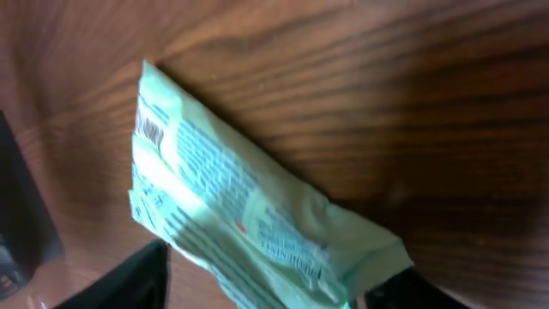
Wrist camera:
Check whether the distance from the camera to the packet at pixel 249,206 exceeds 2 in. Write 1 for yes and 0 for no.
1
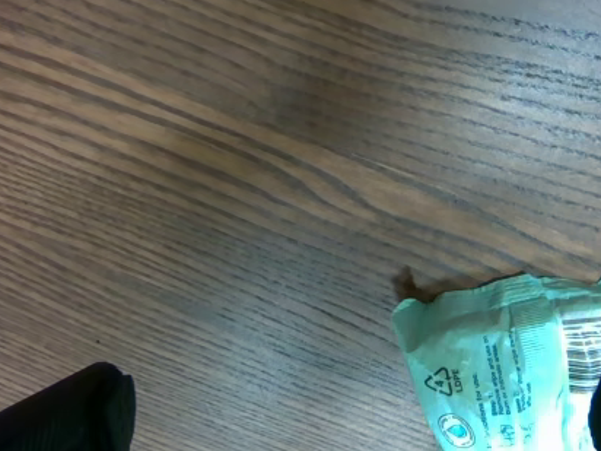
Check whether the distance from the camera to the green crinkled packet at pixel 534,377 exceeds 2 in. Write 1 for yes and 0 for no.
1
